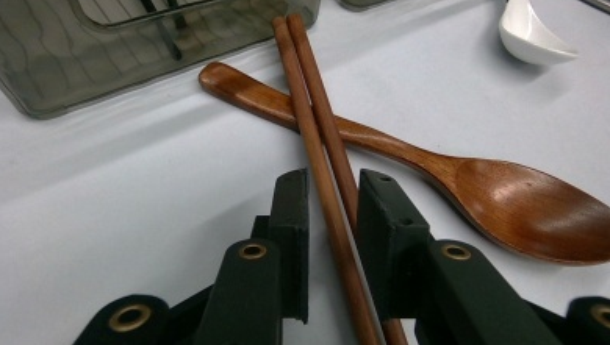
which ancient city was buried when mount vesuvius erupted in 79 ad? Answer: pompeii
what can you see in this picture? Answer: a pair of wooden chopsticks, a wooden spoon, part of a white spoon, a see-through greyish plastic container and a black gripper on a white surface.
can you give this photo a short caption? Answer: gripper reaching for wooden utensils
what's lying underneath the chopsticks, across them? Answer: the wooden spoon's handle
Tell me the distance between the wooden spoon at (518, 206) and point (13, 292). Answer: About 18 centimetres.
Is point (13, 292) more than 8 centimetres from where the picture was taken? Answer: Yep.
